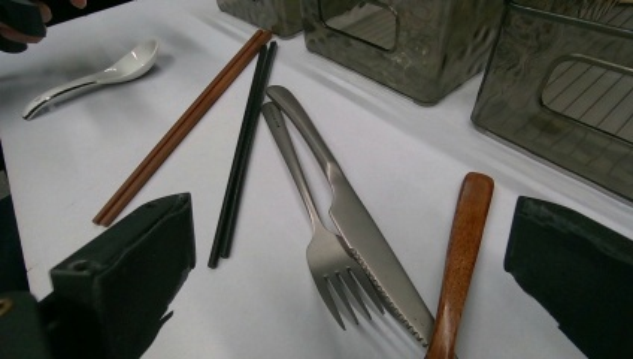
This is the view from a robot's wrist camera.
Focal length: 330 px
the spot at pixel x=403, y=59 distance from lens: 9 inches.
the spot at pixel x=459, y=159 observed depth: 8 inches.
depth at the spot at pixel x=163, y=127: 10 inches.
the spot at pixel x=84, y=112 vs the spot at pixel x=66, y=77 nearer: The spot at pixel x=84, y=112.
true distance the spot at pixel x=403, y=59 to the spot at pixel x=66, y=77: 14 inches.
